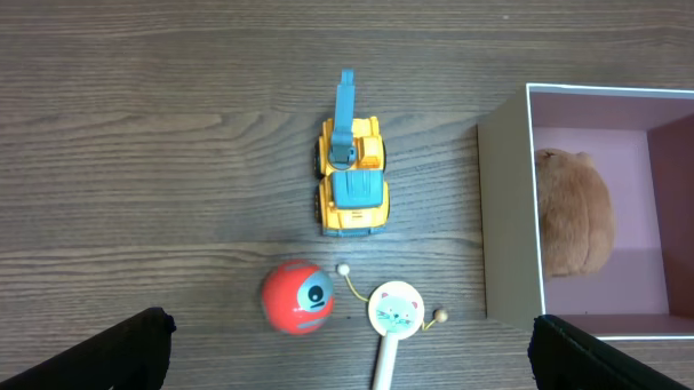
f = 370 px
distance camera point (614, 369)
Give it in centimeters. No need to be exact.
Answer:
7 cm
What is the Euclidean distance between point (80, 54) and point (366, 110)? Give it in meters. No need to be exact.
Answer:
0.28 m
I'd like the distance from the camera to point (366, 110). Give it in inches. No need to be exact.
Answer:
14 in
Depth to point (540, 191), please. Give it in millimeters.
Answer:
283 mm
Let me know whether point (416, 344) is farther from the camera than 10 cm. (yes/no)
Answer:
Yes
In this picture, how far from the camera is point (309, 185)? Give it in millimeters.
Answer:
351 mm
